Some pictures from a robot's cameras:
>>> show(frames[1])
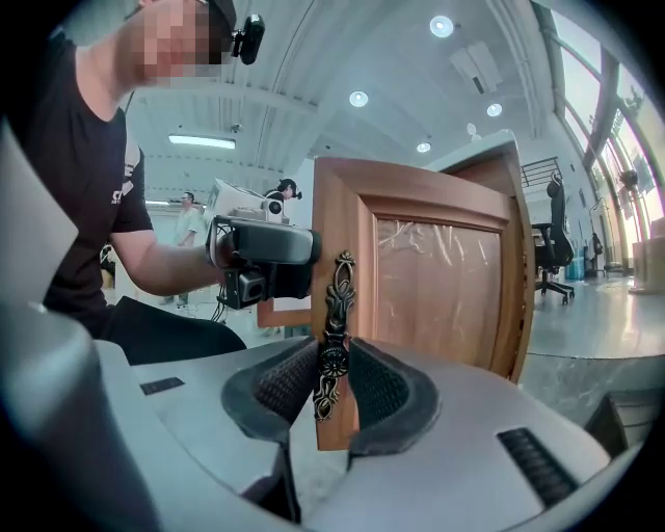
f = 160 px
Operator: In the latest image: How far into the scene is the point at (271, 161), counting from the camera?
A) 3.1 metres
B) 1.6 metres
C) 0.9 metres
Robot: A
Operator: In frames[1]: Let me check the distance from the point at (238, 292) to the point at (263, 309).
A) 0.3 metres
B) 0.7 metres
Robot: A
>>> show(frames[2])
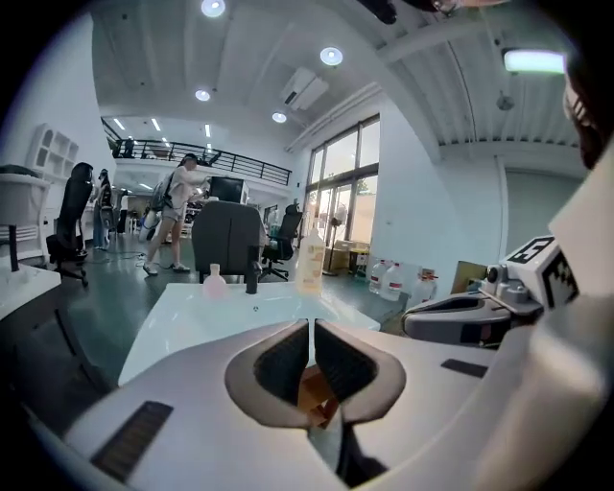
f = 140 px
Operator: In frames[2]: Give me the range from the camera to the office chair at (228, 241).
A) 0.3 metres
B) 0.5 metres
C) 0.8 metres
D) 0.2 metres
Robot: C
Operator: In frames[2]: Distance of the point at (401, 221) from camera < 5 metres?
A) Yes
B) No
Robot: A
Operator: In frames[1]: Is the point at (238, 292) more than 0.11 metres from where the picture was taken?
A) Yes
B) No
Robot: A
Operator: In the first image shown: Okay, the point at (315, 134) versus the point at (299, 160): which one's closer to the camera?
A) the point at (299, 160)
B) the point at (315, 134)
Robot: B
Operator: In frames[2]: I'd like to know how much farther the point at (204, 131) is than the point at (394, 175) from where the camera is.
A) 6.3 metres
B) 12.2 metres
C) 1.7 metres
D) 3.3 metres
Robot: C
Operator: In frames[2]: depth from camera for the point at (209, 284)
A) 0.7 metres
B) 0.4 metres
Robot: B
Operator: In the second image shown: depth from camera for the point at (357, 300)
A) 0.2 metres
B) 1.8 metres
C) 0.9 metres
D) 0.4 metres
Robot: B
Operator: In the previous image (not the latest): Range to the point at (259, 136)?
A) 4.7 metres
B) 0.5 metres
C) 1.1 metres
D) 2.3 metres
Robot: D
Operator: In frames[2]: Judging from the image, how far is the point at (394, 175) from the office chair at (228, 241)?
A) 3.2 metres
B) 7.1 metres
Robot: A
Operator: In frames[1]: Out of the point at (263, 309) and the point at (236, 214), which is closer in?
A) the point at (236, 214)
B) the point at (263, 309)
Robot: A
